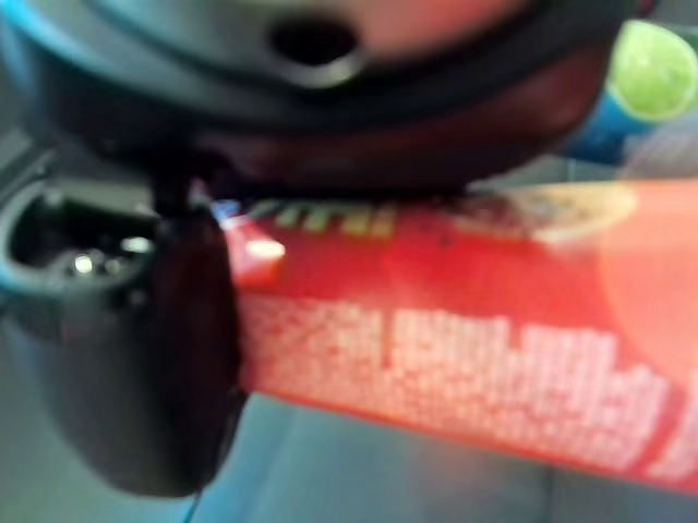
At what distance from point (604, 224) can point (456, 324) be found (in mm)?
34

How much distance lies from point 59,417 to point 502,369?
0.287 feet

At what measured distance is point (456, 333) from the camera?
6.7 cm

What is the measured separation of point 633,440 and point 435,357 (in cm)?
4.1

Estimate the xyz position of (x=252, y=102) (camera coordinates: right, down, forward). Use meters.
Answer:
(-0.013, -0.023, 0.044)

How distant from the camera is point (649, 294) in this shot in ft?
0.200

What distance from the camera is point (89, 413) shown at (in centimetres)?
6.2

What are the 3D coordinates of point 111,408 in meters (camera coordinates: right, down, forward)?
(-0.044, 0.025, 0.061)

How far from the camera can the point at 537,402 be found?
0.066 meters

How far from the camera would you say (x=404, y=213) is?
71 millimetres

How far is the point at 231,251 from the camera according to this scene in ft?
0.238

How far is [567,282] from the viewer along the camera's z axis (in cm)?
6.3

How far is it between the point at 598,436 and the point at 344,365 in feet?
0.174

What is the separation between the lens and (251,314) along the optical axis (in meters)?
0.073

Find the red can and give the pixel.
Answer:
(458,349)
